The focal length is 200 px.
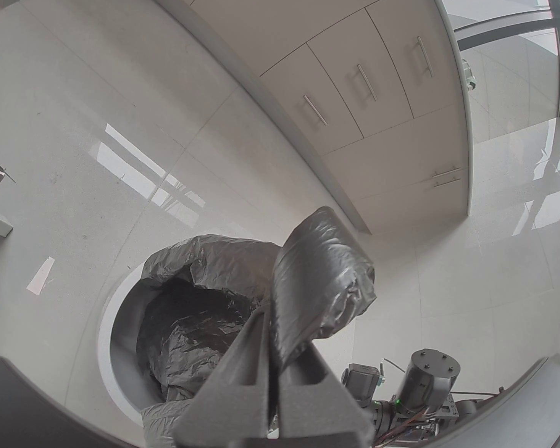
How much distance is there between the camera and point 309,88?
0.63 m

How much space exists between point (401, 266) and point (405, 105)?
93.0 centimetres

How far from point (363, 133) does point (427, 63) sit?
368mm

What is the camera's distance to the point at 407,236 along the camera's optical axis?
1.19 m

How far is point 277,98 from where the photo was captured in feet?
2.25

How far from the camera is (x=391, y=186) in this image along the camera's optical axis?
3.121 feet

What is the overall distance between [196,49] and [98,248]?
755mm

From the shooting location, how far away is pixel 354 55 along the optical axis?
0.49m

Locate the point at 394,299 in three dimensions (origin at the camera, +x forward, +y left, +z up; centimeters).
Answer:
(105.4, -67.8, -45.9)

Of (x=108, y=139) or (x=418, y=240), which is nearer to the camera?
(x=108, y=139)

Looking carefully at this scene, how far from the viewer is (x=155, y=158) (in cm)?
40.8

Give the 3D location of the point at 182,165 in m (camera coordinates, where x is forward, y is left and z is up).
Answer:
(0.465, 0.255, 0.150)

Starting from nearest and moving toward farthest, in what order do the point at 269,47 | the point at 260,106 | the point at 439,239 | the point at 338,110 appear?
the point at 269,47 → the point at 338,110 → the point at 260,106 → the point at 439,239

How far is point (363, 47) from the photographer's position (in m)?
0.46

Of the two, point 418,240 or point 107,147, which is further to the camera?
point 418,240

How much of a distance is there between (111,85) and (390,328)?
1.55 meters

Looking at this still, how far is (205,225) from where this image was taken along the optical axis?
49.5 cm

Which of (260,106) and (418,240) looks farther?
(418,240)

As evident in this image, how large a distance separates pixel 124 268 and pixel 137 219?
0.11m

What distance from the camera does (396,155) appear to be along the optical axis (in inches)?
30.96

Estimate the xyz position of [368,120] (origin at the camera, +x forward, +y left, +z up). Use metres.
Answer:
(0.686, -0.358, 0.405)

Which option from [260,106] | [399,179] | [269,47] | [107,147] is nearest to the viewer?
[107,147]

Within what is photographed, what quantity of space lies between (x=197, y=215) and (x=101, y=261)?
9.83 inches
